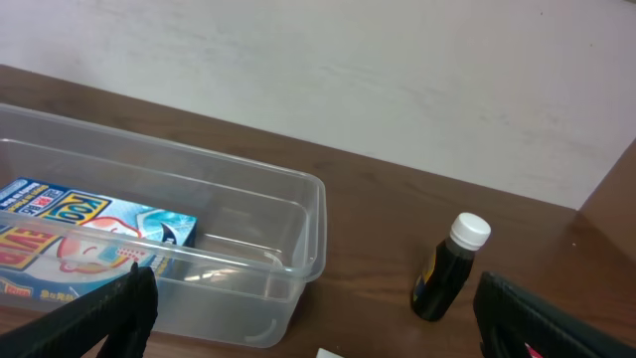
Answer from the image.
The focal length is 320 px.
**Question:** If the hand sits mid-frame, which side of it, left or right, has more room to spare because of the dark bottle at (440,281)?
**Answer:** Left

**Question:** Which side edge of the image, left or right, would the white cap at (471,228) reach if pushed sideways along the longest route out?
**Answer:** Left

